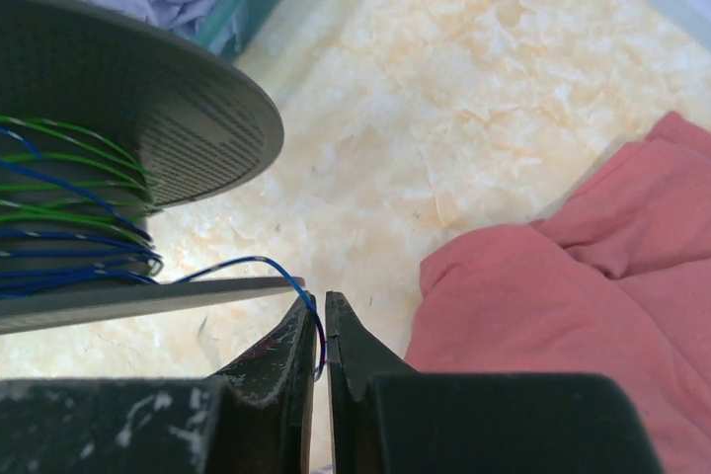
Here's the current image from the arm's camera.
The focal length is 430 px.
Where does the pinkish-red cloth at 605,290 sit, left or right, with respect to the gripper?
Answer: The pinkish-red cloth? right.
How far back from the lens is the perforated grey spool at 61,61?
Answer: I'd estimate 0.106 m.
How far forward along the approach axis does the pinkish-red cloth sit relative to the gripper's fingertips?
Answer: Around 0.073 m forward.
Do I correct left or right to get aligned with the perforated grey spool at 61,61?
Answer: Hmm, left.
